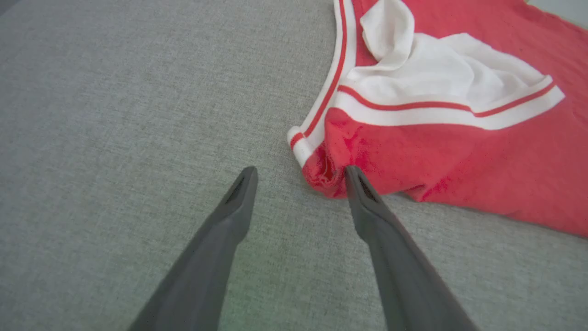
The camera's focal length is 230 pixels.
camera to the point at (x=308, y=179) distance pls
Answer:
About 11.8 centimetres.
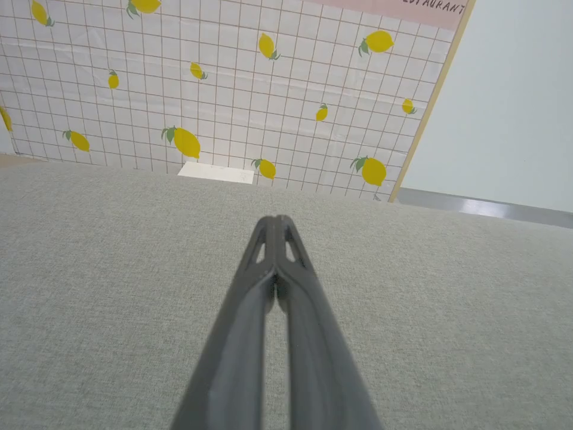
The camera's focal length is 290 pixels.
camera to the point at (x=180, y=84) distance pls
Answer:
About 78.1 centimetres.
